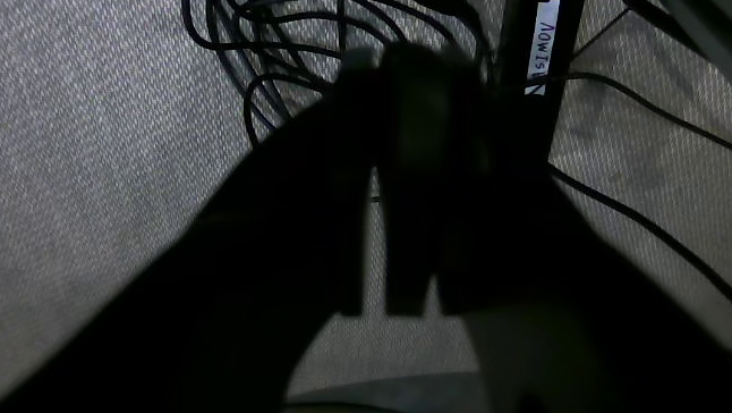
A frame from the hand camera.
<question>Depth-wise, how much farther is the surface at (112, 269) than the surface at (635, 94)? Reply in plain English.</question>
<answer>The surface at (112, 269) sits 19.2 cm further back.</answer>
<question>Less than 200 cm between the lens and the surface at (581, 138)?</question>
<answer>Yes</answer>
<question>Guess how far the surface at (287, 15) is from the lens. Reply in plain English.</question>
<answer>60.5 cm or so.</answer>
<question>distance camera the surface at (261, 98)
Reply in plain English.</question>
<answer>About 67.3 cm from the camera.</answer>
